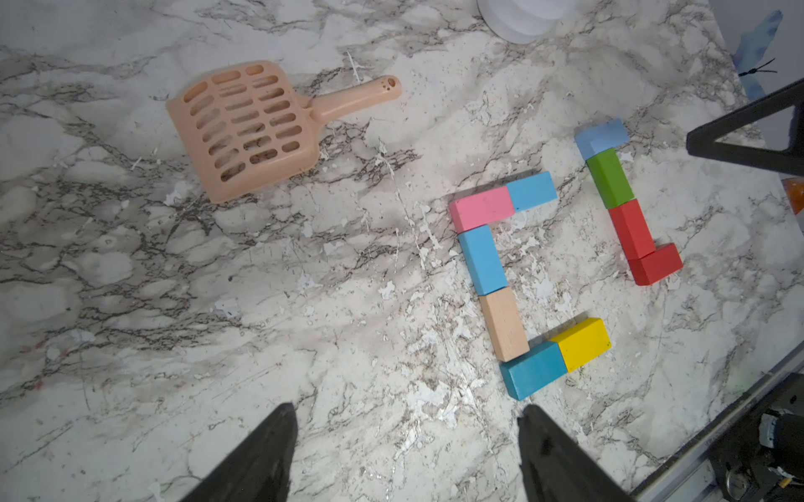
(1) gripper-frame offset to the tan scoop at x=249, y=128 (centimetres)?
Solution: 12.2 to the left, 7.2 up, 17.7 forward
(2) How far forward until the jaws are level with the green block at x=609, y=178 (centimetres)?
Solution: 26.2
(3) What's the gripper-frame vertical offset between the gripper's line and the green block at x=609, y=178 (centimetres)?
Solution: 1.6 up
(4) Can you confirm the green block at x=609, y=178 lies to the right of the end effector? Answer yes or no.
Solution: yes
